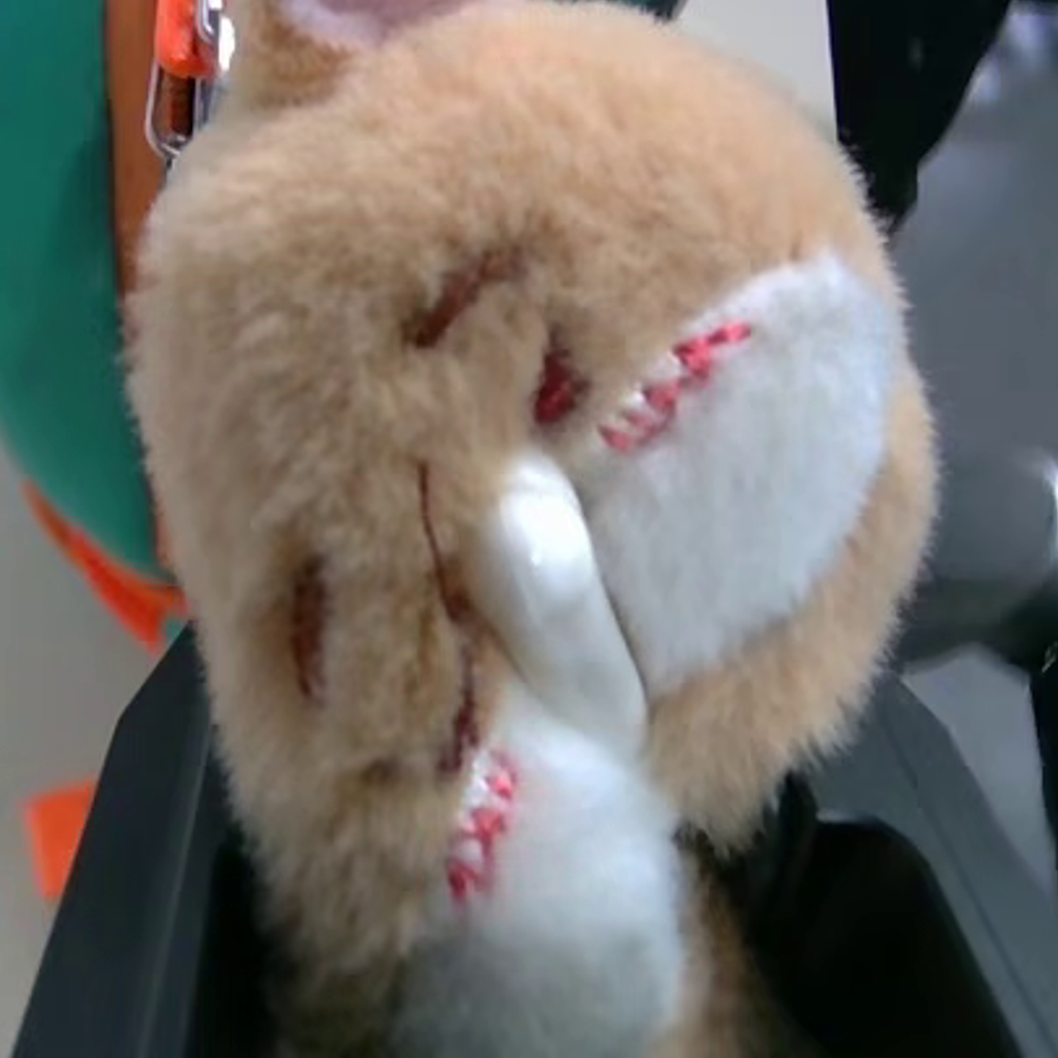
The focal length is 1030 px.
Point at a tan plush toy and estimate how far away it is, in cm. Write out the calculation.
Pixel: (530, 405)
Edge pixels: (155, 475), (934, 475)
Span in the image = 934 - 155 = 779 px
Actual span ≈ 4.7 cm
Distance from the camera = focal length * actual span / span in the image = 1030 * 4.7 / 779 = 6.2 cm
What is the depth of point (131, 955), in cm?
5.5
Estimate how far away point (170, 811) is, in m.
0.06
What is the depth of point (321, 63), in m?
0.06
